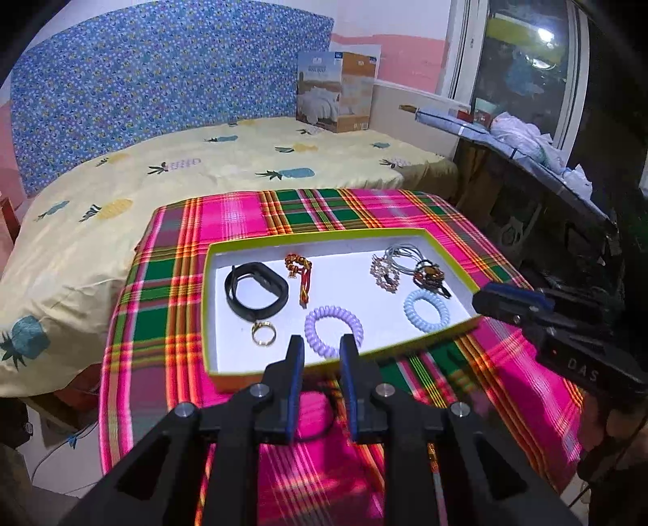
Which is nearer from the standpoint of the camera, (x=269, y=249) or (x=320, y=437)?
(x=320, y=437)

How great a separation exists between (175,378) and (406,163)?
1088 mm

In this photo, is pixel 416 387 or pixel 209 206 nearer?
pixel 416 387

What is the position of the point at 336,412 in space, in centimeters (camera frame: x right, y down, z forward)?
(1.2, 10.1, 16.7)

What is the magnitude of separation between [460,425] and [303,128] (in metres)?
1.503

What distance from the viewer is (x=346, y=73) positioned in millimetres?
1001

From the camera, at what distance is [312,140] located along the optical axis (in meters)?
1.042

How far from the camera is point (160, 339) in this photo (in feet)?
0.614

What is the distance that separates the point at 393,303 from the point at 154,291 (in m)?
0.257

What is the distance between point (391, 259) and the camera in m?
0.299

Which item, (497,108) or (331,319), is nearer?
(331,319)

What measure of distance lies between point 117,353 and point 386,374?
0.247 metres

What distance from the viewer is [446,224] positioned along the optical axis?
1.351 feet

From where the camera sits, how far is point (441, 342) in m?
0.226

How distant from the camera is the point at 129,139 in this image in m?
0.817

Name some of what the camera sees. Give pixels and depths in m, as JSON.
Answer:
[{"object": "pink-and-green plaid tablecloth", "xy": [227, 215], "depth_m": 0.345}]

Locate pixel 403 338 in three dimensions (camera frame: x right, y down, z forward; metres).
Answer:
(0.079, 0.058, 0.223)

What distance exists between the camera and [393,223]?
1.269ft
